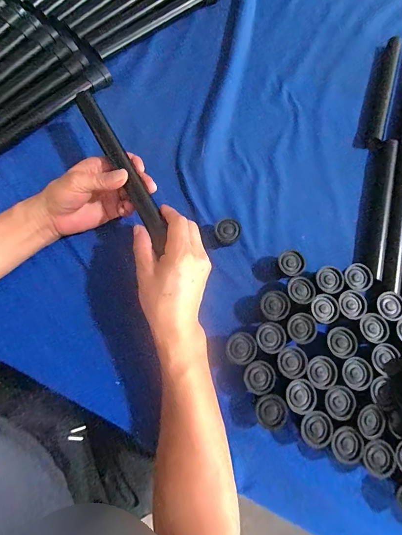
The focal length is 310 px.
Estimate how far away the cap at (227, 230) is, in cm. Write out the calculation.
Edges: (227, 218), (227, 246)
True span ≈ 3.8 cm
Apparent span = 246 - 218 = 28 px
Distance from the camera = focal length * true span / apparent span = 310 * 3.8 / 28 = 42.1 cm
